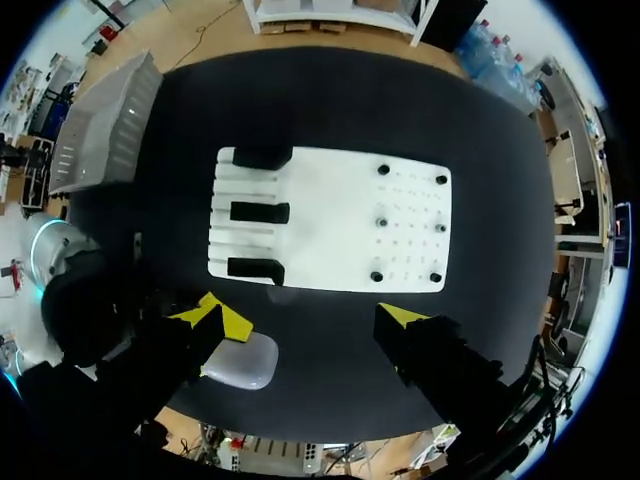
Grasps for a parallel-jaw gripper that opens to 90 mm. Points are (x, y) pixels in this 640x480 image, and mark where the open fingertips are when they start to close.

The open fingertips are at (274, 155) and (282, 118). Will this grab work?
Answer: No

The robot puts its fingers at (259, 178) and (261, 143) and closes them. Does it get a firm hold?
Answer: Yes

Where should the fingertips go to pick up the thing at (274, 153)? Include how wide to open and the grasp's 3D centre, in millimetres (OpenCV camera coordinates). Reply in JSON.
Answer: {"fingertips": [[262, 180], [269, 141]], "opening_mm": 47, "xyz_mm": [-46, -81, 221]}

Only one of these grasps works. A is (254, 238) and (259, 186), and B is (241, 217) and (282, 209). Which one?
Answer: A

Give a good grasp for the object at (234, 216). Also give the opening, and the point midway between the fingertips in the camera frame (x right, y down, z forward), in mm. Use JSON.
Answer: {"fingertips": [[261, 232], [264, 193]], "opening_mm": 41, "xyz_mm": [-47, -22, 223]}

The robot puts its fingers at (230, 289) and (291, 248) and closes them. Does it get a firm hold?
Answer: No

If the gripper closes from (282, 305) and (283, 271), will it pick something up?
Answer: No

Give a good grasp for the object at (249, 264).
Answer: [[259, 283], [260, 248]]

